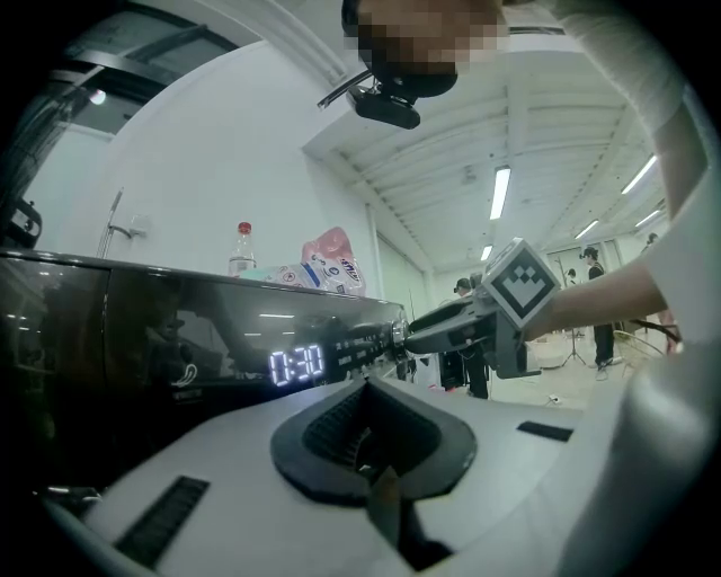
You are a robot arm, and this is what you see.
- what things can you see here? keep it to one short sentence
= there's a dark appliance with a lit display, a bottle with a red cap, a pink and white container or pack, black grippers, a patterned marker, ceiling lights and some people in the background.
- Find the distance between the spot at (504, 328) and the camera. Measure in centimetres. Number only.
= 14.0
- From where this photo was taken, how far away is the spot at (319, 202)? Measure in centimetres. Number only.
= 133.7
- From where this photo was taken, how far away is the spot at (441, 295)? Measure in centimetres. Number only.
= 523.9
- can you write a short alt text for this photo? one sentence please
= fisheye view of a black gripper reaching for the control panel of a dark appliance in a bright white room.
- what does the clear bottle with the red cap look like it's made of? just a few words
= clear plastic
